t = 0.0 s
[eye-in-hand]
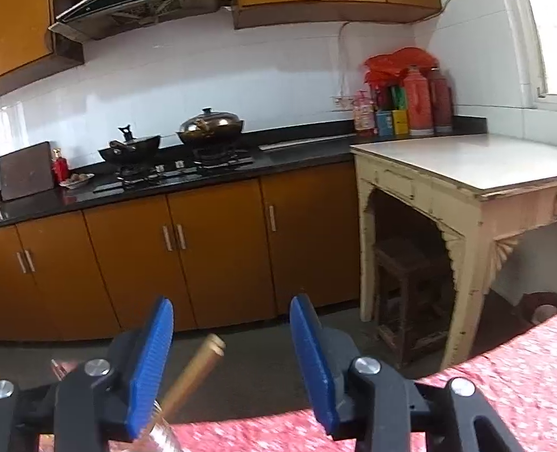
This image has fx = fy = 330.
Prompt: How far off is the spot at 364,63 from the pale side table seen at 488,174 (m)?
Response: About 1.36 m

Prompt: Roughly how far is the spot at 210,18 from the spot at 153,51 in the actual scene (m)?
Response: About 0.36 m

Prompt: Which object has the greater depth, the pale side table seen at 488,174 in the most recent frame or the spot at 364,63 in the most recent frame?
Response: The spot at 364,63 in the most recent frame

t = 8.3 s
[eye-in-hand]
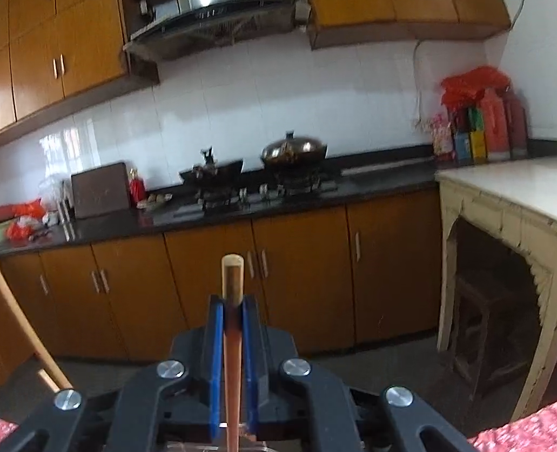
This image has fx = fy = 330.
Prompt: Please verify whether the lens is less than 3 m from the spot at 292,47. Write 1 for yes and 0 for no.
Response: 1

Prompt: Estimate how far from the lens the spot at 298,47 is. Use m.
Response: About 1.58 m

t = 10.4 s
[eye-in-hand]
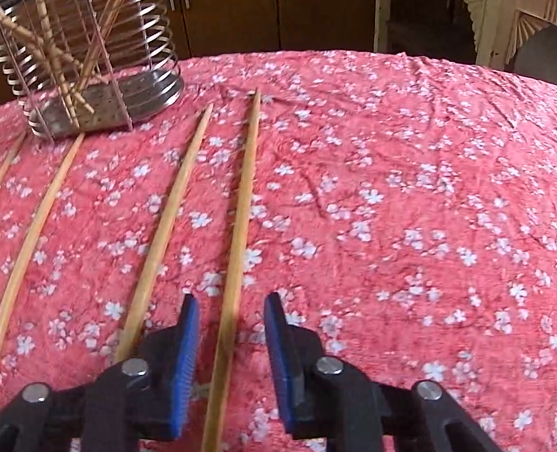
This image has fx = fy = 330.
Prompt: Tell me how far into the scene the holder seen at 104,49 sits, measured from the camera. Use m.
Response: About 0.18 m

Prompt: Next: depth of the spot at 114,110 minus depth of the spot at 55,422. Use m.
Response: About 0.17 m

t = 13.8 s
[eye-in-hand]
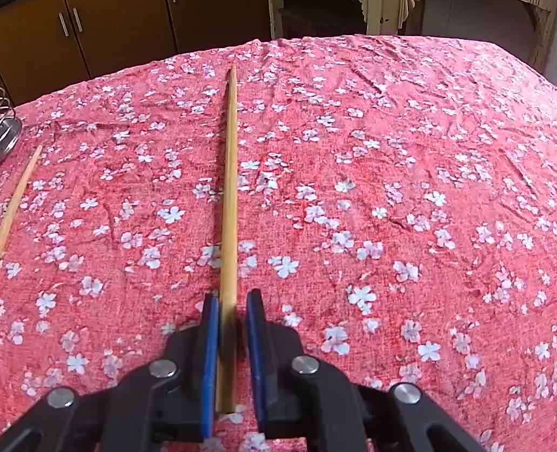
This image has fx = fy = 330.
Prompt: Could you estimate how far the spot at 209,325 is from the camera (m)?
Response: About 0.10 m

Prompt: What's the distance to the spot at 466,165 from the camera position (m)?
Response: About 0.18 m

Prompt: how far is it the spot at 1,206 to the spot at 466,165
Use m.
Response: About 0.30 m

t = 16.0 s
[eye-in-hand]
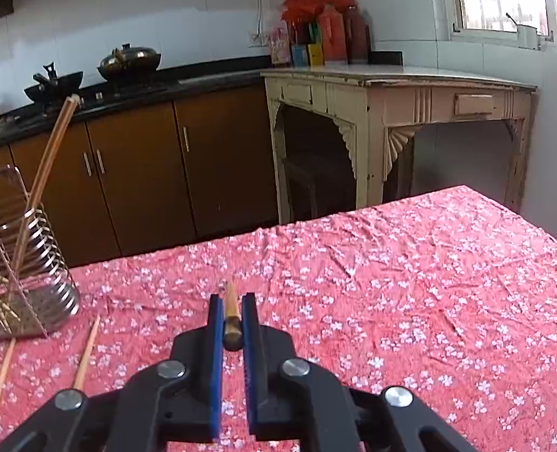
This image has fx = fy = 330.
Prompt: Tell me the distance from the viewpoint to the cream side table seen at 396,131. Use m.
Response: About 0.70 m

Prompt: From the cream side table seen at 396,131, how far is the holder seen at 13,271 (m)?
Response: About 0.74 m

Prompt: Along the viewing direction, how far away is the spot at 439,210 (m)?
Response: About 0.47 m

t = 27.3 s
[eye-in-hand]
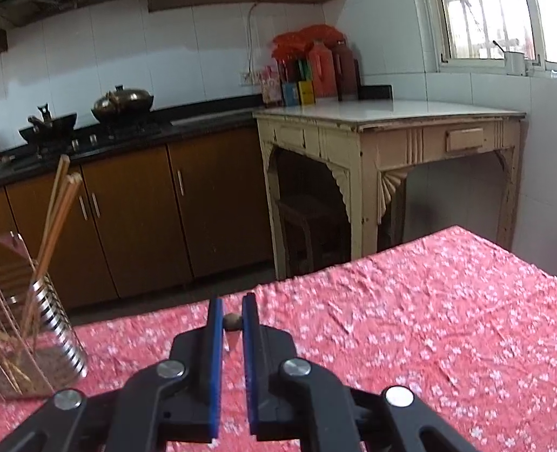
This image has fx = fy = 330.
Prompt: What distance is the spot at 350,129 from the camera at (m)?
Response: About 0.68 m

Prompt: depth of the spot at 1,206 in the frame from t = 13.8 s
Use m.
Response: About 0.16 m

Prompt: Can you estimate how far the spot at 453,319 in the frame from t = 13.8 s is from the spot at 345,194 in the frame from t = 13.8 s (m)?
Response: About 0.08 m

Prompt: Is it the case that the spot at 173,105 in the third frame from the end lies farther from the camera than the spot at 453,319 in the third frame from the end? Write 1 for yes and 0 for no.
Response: 1

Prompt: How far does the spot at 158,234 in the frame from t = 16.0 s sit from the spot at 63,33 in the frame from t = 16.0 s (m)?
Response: About 1.23 m

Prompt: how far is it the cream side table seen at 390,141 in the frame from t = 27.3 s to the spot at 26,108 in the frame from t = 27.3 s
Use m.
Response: About 1.80 m

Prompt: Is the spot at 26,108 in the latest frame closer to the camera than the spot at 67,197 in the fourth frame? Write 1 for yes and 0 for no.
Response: 0

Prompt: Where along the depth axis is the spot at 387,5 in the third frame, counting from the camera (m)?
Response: About 1.00 m

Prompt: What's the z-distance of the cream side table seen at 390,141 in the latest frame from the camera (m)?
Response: About 0.70 m

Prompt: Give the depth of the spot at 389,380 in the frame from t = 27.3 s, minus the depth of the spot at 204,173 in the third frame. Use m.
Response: 0.09 m

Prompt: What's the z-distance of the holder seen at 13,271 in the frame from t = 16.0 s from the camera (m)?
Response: About 0.24 m

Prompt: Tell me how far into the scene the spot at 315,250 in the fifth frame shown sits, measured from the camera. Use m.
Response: About 0.39 m

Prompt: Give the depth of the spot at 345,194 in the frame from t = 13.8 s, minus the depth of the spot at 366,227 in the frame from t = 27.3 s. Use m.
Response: -0.60 m

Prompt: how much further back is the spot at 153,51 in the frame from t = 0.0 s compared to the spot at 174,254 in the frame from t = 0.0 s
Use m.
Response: About 0.20 m

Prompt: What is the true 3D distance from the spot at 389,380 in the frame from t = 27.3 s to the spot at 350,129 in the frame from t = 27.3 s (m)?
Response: About 0.53 m

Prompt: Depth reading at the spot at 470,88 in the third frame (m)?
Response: About 0.27 m

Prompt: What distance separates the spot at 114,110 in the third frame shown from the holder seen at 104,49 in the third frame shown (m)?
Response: About 0.05 m

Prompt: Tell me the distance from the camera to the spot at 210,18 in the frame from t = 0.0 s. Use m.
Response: About 1.50 m

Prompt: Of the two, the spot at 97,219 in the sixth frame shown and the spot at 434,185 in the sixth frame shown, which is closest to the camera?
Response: The spot at 97,219 in the sixth frame shown

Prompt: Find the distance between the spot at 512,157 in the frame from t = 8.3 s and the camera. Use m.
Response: About 1.32 m

